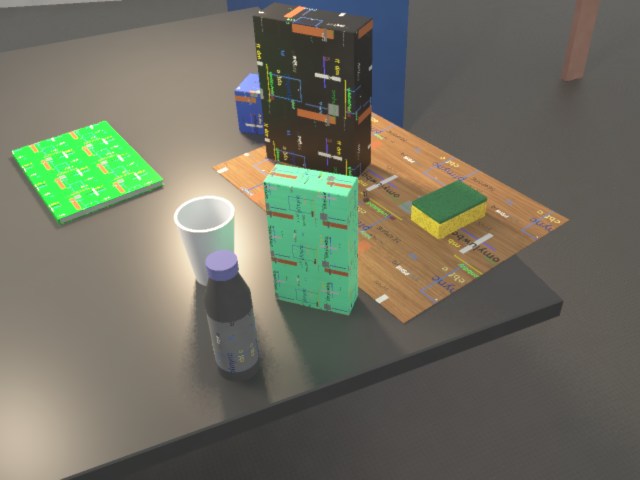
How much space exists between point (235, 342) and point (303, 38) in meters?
0.43

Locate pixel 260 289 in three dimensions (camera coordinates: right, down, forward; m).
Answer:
(-0.072, 0.060, 0.805)

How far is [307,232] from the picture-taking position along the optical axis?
27.84 inches

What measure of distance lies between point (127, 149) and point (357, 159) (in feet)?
1.23

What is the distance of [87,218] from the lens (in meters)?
0.93

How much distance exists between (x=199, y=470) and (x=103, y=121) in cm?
74.1

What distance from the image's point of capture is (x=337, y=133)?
3.090 feet

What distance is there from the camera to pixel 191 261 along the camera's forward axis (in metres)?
0.79

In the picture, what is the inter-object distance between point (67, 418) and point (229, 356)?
0.17 m

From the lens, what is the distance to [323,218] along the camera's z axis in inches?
27.07

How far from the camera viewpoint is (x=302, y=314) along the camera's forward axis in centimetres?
76.9

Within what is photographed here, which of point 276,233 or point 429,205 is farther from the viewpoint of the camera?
point 429,205

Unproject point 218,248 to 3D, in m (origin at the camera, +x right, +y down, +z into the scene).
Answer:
(-0.118, 0.010, 0.771)

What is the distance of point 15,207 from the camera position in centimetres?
96.0

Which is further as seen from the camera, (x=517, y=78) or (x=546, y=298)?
(x=517, y=78)

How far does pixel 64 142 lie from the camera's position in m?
1.08

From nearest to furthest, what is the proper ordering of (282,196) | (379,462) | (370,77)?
(282,196), (370,77), (379,462)
